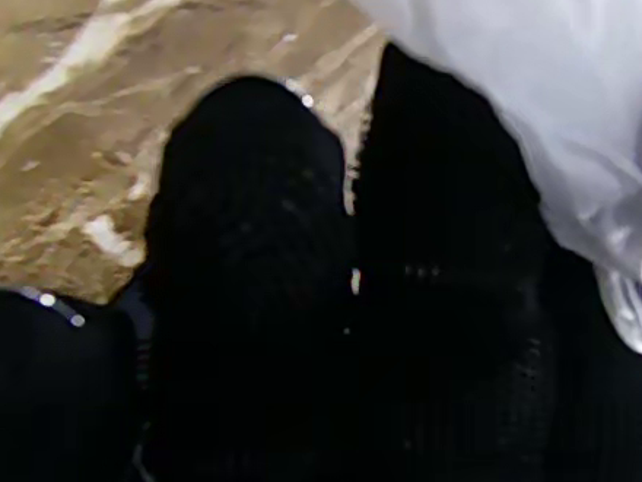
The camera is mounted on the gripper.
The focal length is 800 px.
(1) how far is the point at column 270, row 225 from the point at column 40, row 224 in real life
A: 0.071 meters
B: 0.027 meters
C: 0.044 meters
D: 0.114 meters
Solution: D
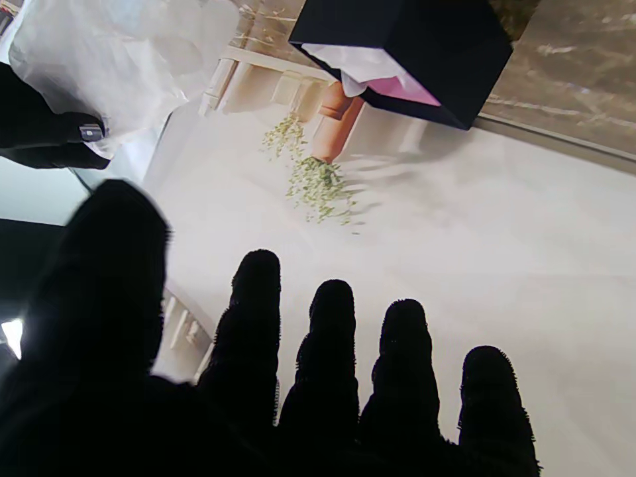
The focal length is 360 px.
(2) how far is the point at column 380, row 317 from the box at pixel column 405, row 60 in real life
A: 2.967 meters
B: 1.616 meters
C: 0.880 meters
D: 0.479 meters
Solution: D
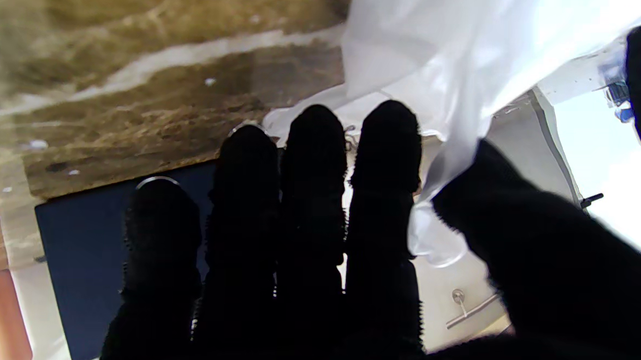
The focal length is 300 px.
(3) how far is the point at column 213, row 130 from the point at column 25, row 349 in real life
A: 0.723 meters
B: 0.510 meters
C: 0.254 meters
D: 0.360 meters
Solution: B
